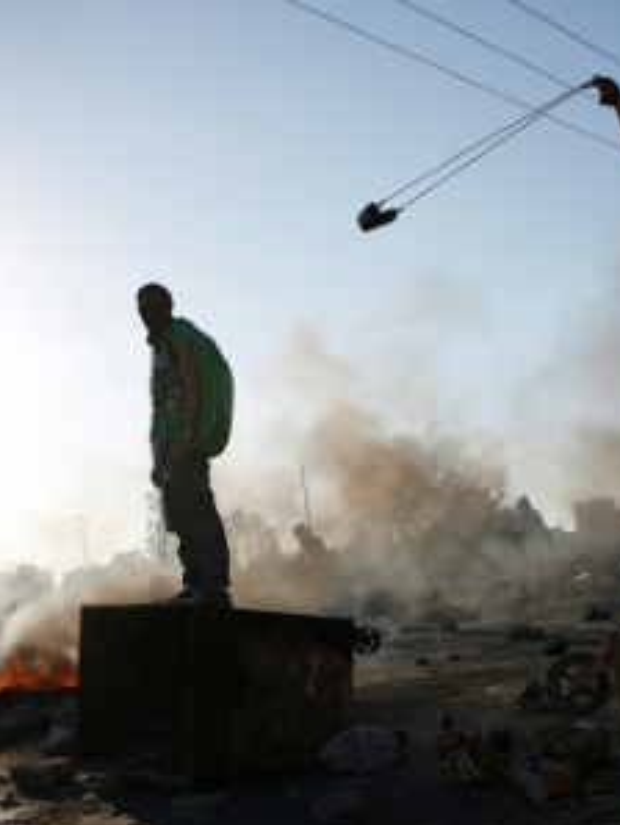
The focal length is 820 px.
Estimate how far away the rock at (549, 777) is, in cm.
324.4
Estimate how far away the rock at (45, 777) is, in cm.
451.2
